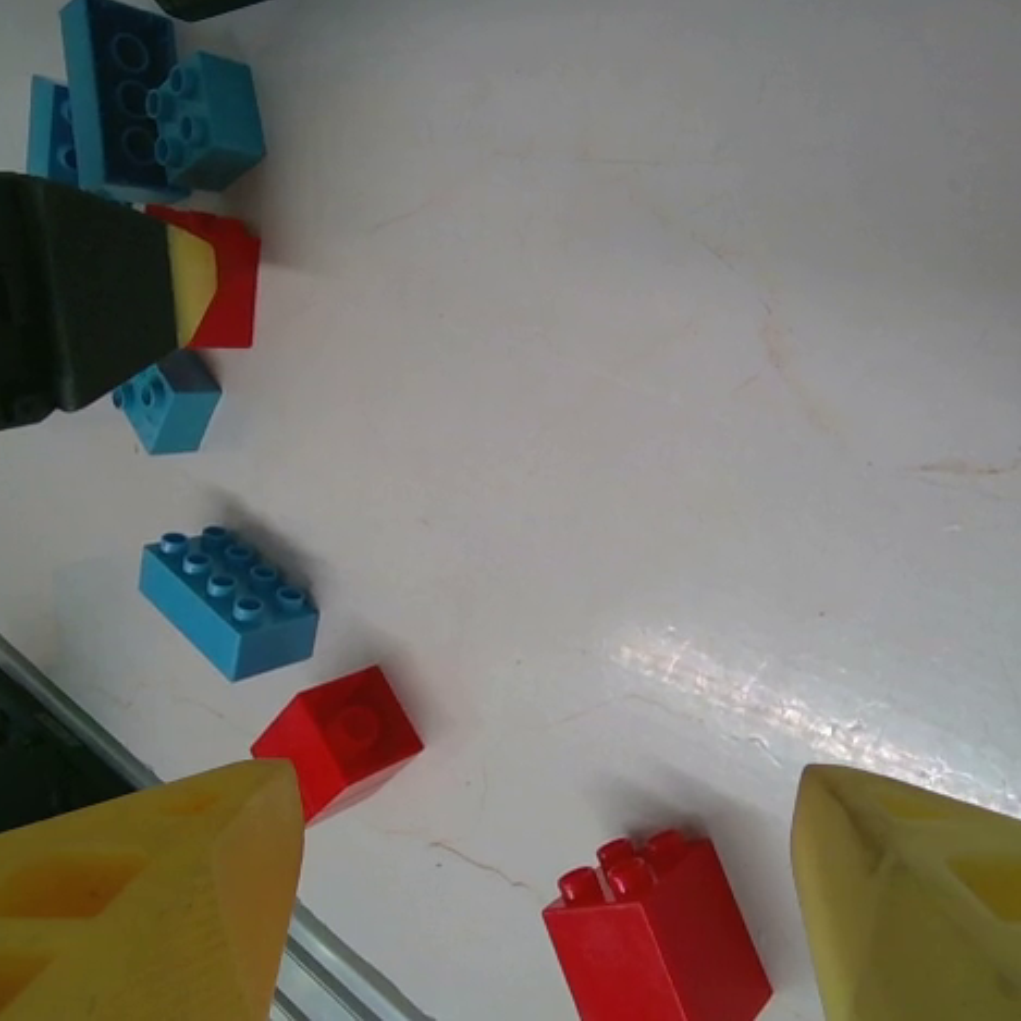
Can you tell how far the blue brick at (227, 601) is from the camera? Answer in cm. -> It's roughly 28.4 centimeters from the lens.
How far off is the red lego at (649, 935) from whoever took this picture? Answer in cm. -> 18.1 centimeters from the camera.
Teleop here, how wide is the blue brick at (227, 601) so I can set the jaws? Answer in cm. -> Close to 3.5 centimeters.
